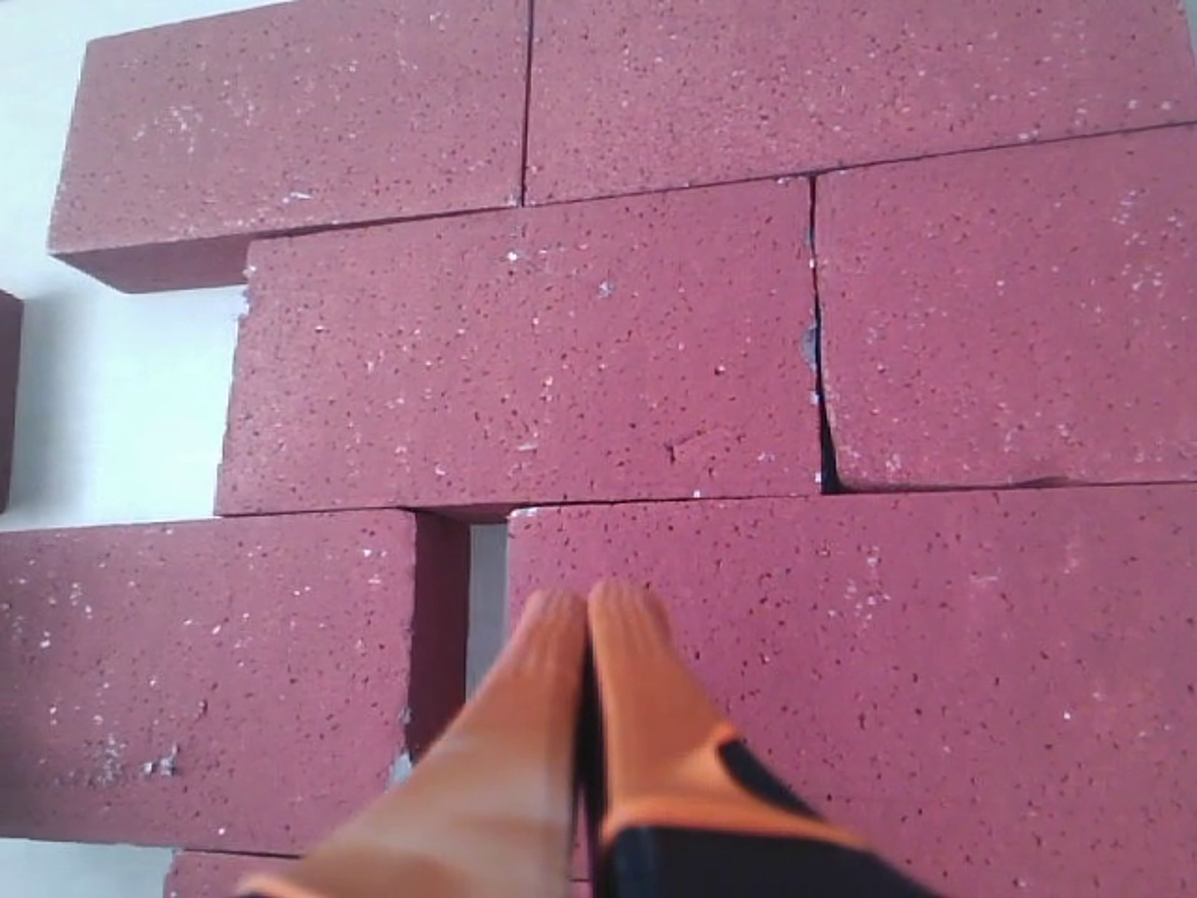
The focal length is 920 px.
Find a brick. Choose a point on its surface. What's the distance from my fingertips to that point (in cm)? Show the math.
Where the fingertips would meet: pixel (591, 654), depth ≈ 12.0 cm
Brick: pixel (962, 668), depth ≈ 28.0 cm
Forward = object depth − fingertip depth = 28.0 − 12.0 = 16.0 cm
Right of the fingertips ≈ 11.1 cm
Down from the fingertips ≈ 4.6 cm
Straight-line distance = √(forward² + right² + down²) = √(16.0² + 11.1² + 4.6²) = 20.0 cm
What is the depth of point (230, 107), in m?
0.43
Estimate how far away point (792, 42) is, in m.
0.35
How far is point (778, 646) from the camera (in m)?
0.30
